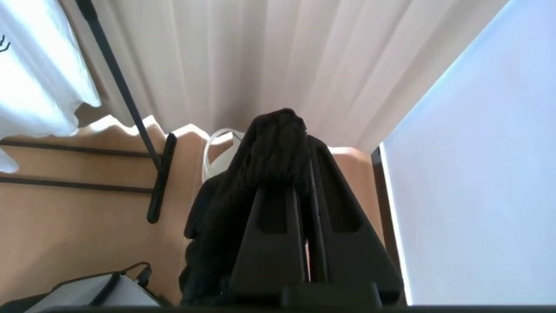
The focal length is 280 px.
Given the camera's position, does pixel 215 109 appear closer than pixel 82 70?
No

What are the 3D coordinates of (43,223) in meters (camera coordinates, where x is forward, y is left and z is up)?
(1.055, 0.875, -0.252)

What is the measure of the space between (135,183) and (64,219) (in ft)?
0.90

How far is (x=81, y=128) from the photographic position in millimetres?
1268

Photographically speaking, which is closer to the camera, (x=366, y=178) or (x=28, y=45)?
(x=28, y=45)

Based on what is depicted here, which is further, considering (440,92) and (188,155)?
(188,155)

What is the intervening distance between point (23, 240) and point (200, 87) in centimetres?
84.6

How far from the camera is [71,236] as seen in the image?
104.5 centimetres

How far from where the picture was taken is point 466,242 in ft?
2.66

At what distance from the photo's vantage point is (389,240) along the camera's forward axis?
1197mm

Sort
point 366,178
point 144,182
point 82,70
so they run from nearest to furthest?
point 82,70 < point 144,182 < point 366,178

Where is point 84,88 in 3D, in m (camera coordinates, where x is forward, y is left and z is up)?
(0.921, 0.628, 0.220)

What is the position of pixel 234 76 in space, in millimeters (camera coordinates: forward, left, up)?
(1028, 151, 284)

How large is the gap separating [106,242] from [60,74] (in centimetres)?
60.4

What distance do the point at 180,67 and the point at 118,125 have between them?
50.8 centimetres

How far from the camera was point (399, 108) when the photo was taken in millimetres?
1113

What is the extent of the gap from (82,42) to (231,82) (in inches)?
18.62

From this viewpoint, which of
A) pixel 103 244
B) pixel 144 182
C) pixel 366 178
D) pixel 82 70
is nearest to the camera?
pixel 82 70

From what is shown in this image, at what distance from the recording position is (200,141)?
1.34 m

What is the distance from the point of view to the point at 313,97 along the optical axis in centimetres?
110.5

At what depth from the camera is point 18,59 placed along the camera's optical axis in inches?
26.52

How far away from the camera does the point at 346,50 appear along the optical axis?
89.9 cm

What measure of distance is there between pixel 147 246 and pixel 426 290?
1.00 m
